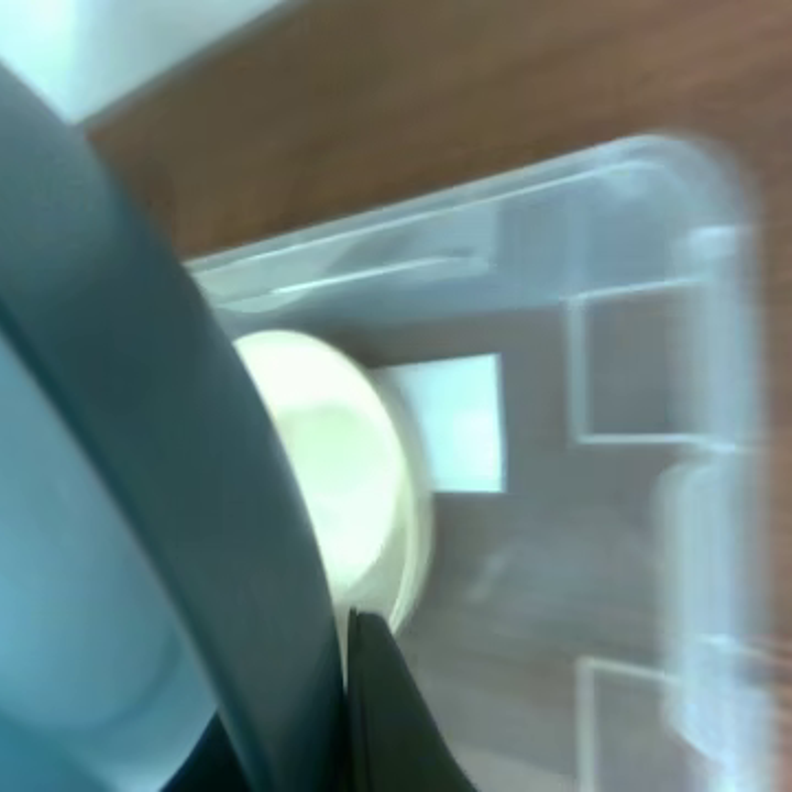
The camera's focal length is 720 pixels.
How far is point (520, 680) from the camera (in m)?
0.357
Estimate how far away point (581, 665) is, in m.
0.337
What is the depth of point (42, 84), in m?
0.621
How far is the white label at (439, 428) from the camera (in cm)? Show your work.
True size ≈ 7.1 cm
Edges: (436, 362), (443, 491)
Size in the image = sqrt((443 - 436)^2 + (491 - 362)^2) = 129 px
Depth = focal length * true size / size in the image = 720 * 7.1 / 129 = 39.6 cm
